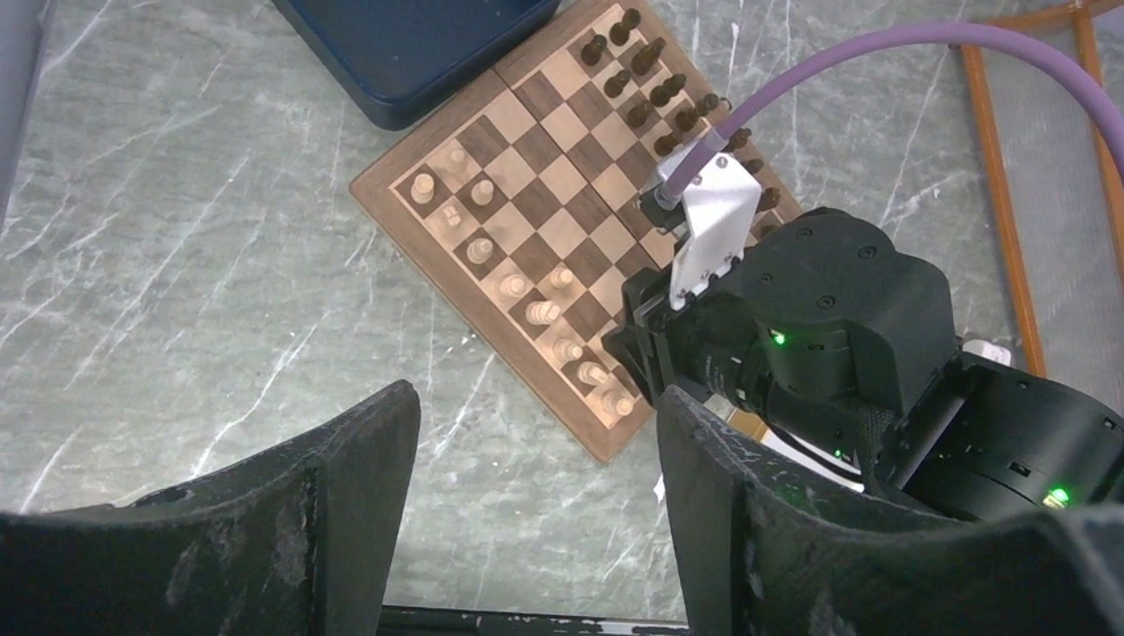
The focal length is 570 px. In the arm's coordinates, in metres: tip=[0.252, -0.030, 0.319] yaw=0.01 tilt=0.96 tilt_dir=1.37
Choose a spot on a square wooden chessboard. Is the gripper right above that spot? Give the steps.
Square wooden chessboard: at (528, 133)
Spot straight below the gripper: (437, 359)
Offset right in the image ≈ 0.063 m
Offset up in the image ≈ 0.177 m
Image right, in the arm's axes = (cos(yaw), sin(yaw)) = (cos(0.01), sin(0.01)) = (1.000, 0.010)
Image up, in the arm's axes = (-sin(yaw), cos(yaw)) = (-0.010, 1.000)
Move = offset right · image right + offset up · image up = 0.063 · (1.000, 0.010) + 0.177 · (-0.010, 1.000) = (0.061, 0.178) m
New position = tip + move = (0.252, -0.030) + (0.061, 0.178) = (0.313, 0.148) m
Distance to move = √(0.061² + 0.178²) = 0.188 m
Lined up (within 0.02 m)? 0.188 ≥ 0.02, so no
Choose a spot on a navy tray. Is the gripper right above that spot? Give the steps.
Navy tray: at (403, 49)
Spot straight below the gripper: (437, 359)
Offset right in the image ≈ -0.033 m
Offset up in the image ≈ 0.219 m
Image right, in the arm's axes = (cos(yaw), sin(yaw)) = (cos(0.01), sin(0.01)) = (1.000, 0.010)
Image up, in the arm's axes = (-sin(yaw), cos(yaw)) = (-0.010, 1.000)
Move = offset right · image right + offset up · image up = -0.033 · (1.000, 0.010) + 0.219 · (-0.010, 1.000) = (-0.035, 0.219) m
New position = tip + move = (0.252, -0.030) + (-0.035, 0.219) = (0.217, 0.189) m
Distance to move = √((-0.035)² + 0.219²) = 0.222 m
Lined up (within 0.02 m)? 0.222 ≥ 0.02, so no
